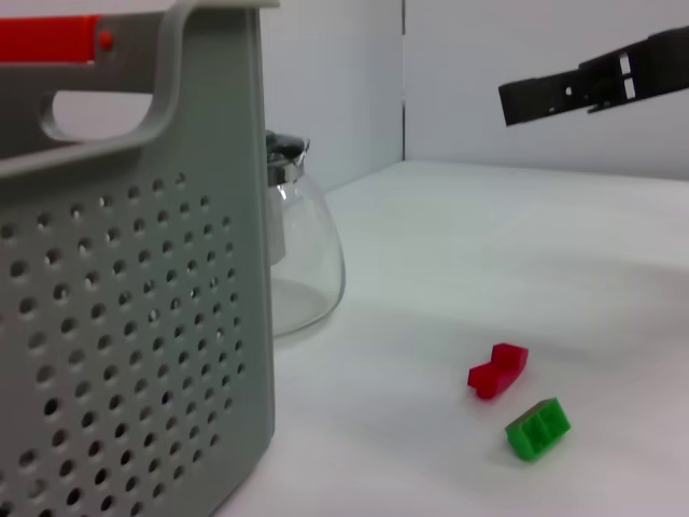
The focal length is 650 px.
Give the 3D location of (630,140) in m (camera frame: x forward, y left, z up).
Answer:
(0.777, -0.343, 0.144)

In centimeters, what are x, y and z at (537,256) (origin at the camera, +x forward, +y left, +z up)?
(53.5, -16.2, 0.5)

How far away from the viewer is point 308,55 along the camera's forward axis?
69.3 cm

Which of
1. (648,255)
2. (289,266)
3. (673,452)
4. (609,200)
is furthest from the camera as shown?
(609,200)

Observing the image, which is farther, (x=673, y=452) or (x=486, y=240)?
(x=486, y=240)

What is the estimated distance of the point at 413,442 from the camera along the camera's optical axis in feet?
1.022

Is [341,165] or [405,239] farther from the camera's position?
[341,165]

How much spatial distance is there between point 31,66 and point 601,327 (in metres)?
0.363

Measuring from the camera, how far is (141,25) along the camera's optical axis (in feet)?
1.009

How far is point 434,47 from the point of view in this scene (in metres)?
0.848

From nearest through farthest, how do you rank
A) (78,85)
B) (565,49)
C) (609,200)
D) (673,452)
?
(673,452) → (78,85) → (609,200) → (565,49)

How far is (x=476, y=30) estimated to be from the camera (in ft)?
2.684

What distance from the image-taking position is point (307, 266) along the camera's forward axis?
43.2cm

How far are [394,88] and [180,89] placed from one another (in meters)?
0.692

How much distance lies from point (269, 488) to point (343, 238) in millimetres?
343

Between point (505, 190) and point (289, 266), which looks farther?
point (505, 190)

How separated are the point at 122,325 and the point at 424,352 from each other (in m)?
0.228

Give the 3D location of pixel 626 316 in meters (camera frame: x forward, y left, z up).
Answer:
(0.427, -0.186, -0.034)

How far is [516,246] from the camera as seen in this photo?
22.15 inches

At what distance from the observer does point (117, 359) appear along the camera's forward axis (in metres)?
0.201

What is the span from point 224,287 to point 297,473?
10.2 centimetres

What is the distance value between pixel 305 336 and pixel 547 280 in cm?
19.2

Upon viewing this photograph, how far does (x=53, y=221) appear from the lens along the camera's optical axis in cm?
17.5
